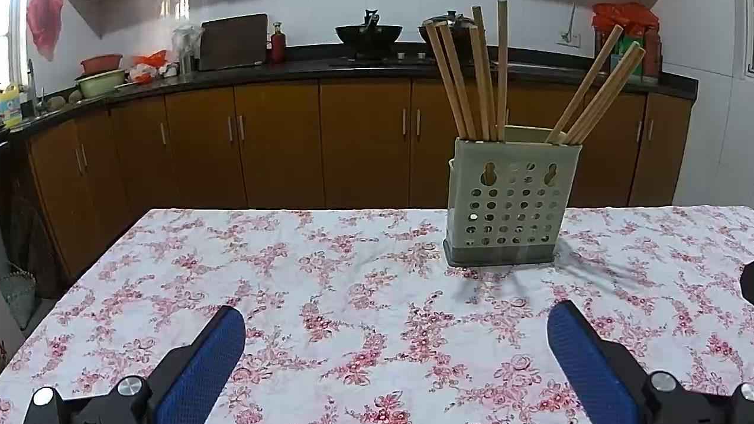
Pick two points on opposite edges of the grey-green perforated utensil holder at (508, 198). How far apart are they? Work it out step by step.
True span: about 15.7 cm
Edge pixels: (507, 264), (518, 127)
Span in pixels = sqrt((518 - 507)^2 + (264 - 127)^2) = 137 px
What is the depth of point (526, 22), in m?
1.862
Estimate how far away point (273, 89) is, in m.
1.438
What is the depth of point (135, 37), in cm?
177.4
